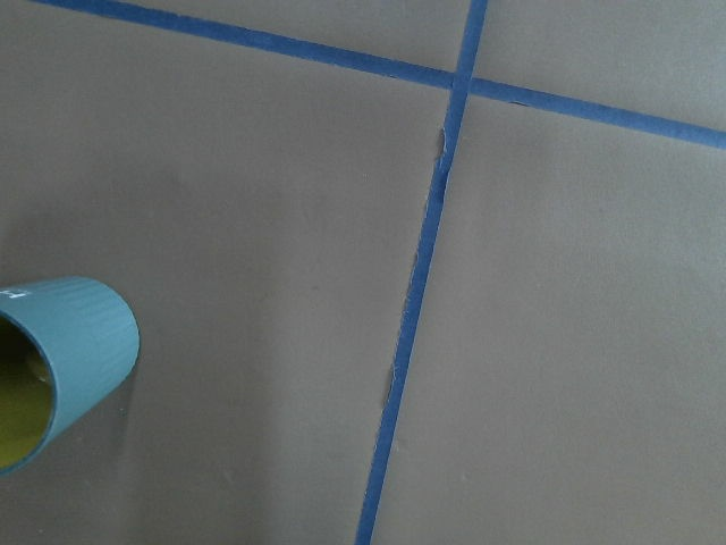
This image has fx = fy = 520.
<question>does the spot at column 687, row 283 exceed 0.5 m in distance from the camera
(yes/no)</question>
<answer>no</answer>
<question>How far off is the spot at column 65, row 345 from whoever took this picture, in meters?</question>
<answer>From the viewpoint of this photo, the spot at column 65, row 345 is 0.254 m away.</answer>
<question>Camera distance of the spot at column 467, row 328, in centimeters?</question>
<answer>In camera coordinates, the spot at column 467, row 328 has a depth of 33.3 cm.</answer>
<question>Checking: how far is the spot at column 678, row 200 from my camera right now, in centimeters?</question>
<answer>The spot at column 678, row 200 is at a depth of 32.8 cm.</answer>
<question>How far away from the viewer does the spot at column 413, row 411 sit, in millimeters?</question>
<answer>The camera sees the spot at column 413, row 411 at a depth of 339 mm.</answer>
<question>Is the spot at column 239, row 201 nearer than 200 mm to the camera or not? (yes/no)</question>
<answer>no</answer>
